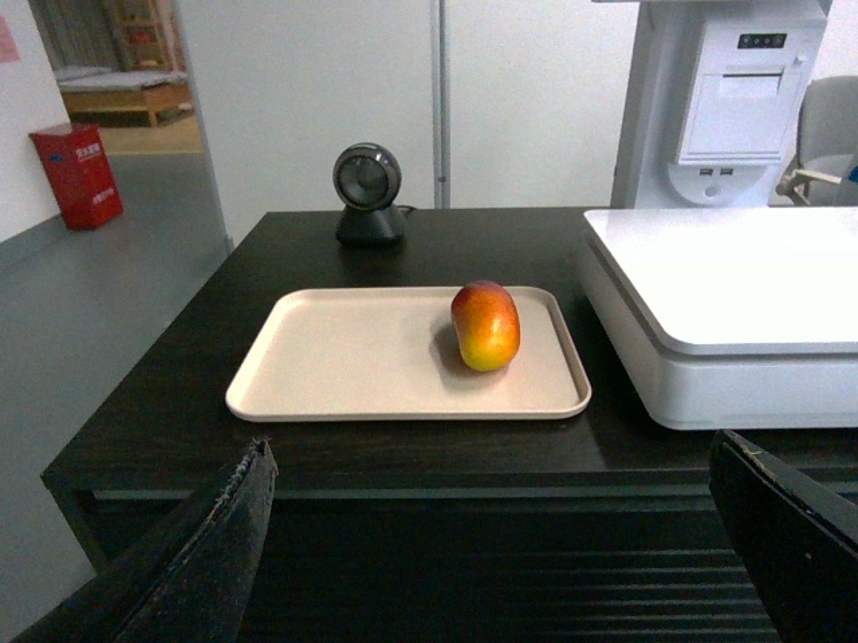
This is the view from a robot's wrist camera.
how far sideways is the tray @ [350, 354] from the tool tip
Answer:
Left 0.091 metres
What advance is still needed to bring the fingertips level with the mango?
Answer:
0.336 metres
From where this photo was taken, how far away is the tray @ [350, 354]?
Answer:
0.514 metres
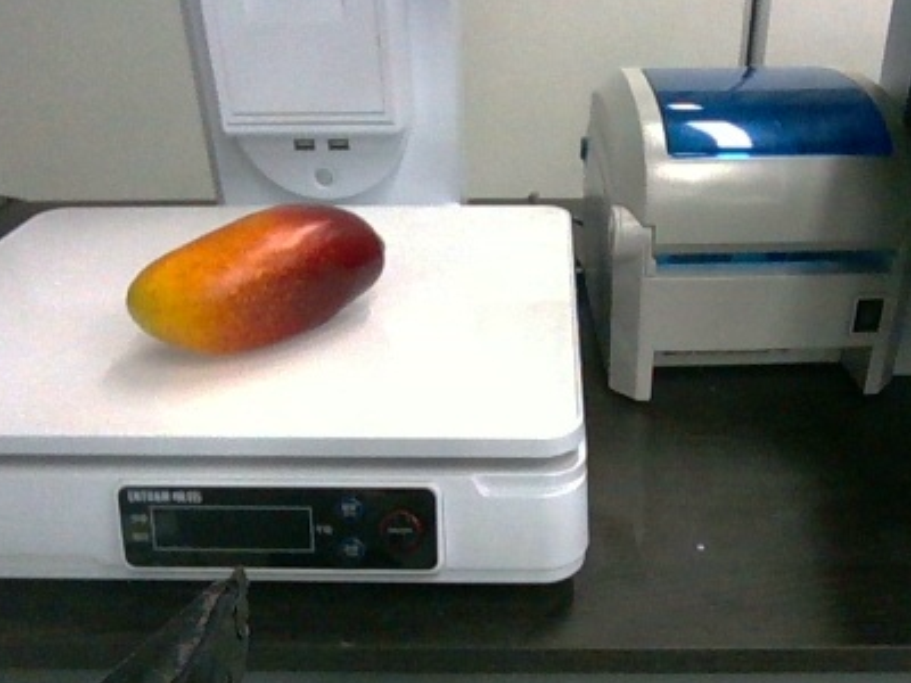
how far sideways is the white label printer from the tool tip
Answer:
Right 0.102 metres
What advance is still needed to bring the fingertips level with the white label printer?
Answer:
0.410 metres
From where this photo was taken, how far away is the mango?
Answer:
0.403 metres
